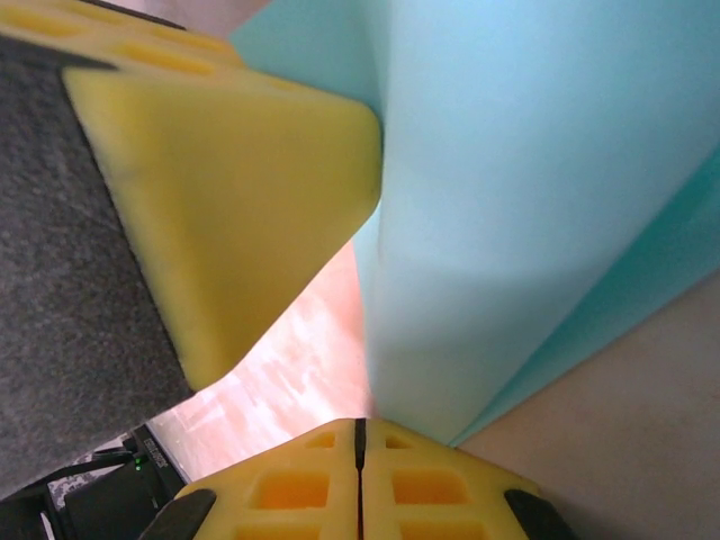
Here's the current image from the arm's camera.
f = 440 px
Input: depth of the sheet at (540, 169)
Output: Around 5.0 centimeters.
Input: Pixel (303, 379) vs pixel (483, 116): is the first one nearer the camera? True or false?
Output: false
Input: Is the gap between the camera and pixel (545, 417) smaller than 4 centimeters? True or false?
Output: false
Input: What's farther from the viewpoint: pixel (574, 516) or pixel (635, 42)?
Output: Pixel (574, 516) is further.
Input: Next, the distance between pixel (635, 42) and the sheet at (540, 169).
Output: approx 1.4 centimeters
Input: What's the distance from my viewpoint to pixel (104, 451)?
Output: That's 35.3 centimeters.
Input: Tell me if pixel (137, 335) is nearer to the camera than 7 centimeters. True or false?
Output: true
